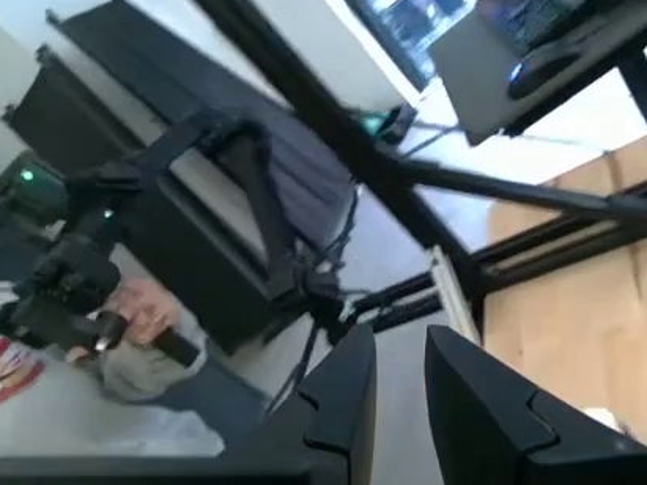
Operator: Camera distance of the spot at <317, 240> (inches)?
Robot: 121.5
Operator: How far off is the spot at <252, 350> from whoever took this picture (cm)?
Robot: 300.0
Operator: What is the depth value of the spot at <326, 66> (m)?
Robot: 3.590
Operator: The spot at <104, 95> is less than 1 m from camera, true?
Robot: no
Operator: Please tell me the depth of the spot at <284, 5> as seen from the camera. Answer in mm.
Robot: 3403
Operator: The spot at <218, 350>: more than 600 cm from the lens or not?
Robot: no
